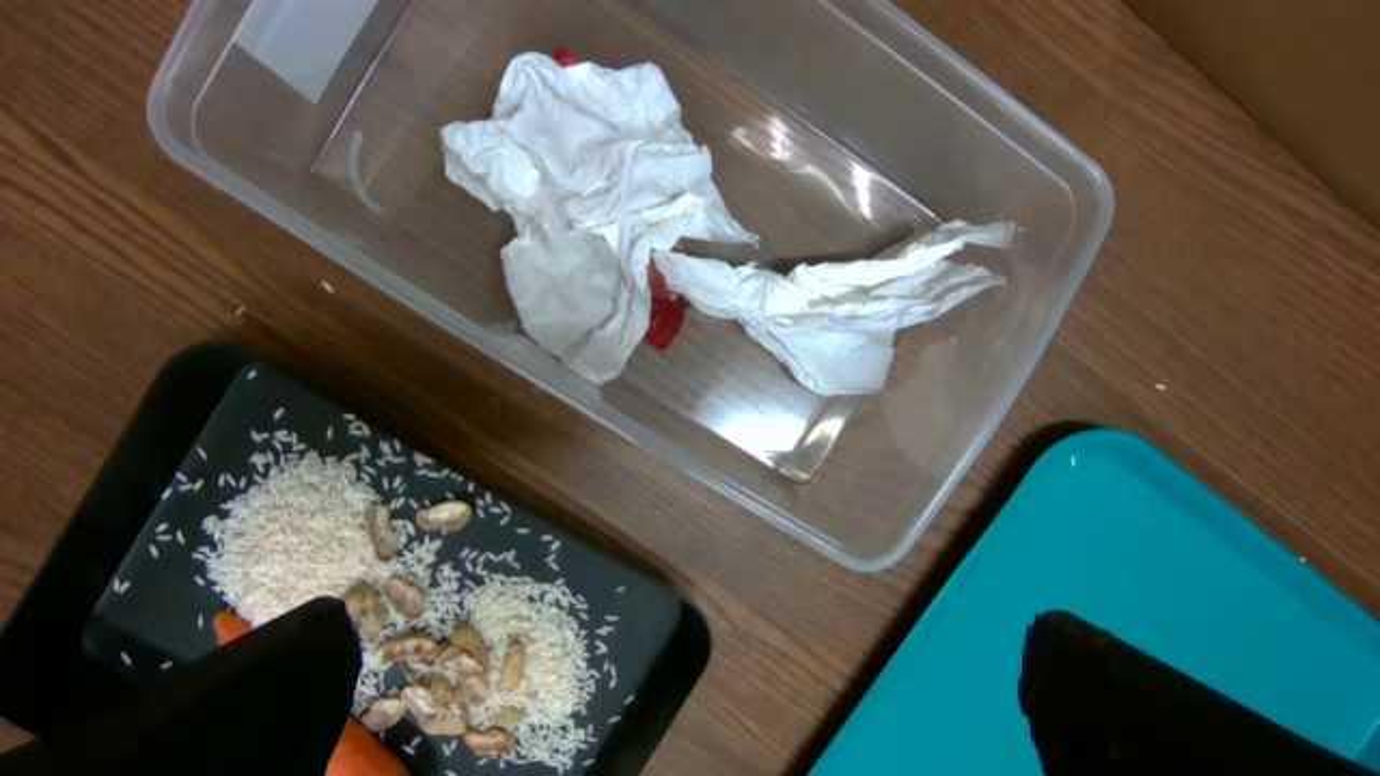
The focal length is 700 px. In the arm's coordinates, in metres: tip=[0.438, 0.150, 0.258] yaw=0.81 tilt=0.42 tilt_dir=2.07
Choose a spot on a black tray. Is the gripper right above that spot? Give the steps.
Black tray: at (218, 395)
Going straight down, the gripper lands at: (626, 444)
Gap right in the image: about -0.189 m
Gap up in the image: about 0.016 m
Image right, in the arm's axes = (cos(yaw), sin(yaw)) = (cos(0.81), sin(0.81)) = (0.689, 0.724)
Image up, in the arm's axes = (-sin(yaw), cos(yaw)) = (-0.724, 0.689)
Move = gap right * image right + gap up * image up = -0.189 * (0.689, 0.724) + 0.016 * (-0.724, 0.689) = (-0.142, -0.126) m
New position = tip + move = (0.438, 0.150) + (-0.142, -0.126) = (0.296, 0.024) m
Distance to move = sqrt((-0.142)^2 + (-0.126)^2) = 0.190 m
Lined up (within 0.02 m)? 0.190 >= 0.02, so no
